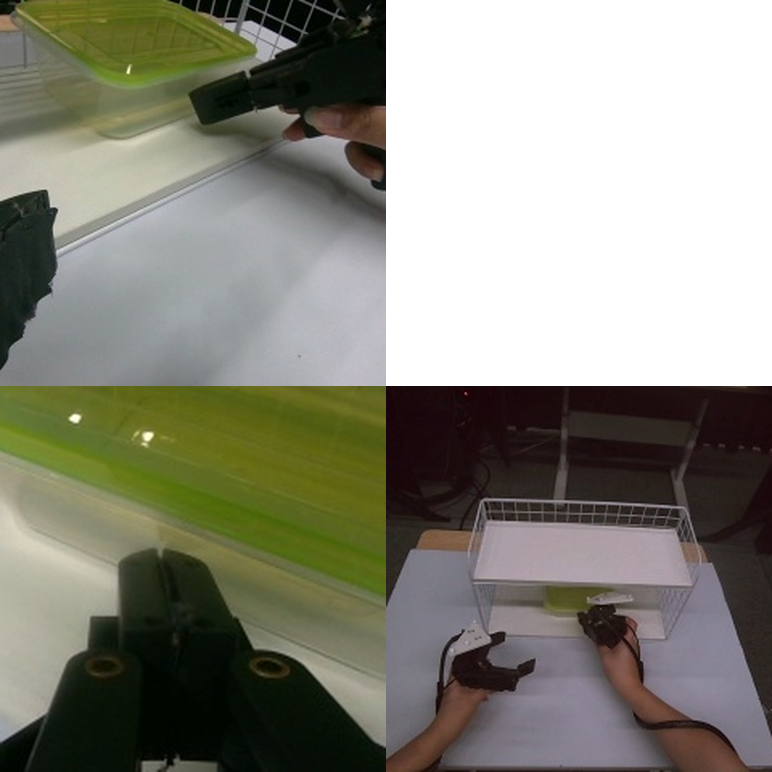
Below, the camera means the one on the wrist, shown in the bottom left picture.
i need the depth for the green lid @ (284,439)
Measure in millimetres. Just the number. 163
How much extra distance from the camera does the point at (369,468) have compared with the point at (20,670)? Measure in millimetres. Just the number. 44
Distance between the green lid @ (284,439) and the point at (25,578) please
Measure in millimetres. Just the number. 95
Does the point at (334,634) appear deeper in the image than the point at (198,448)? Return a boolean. False
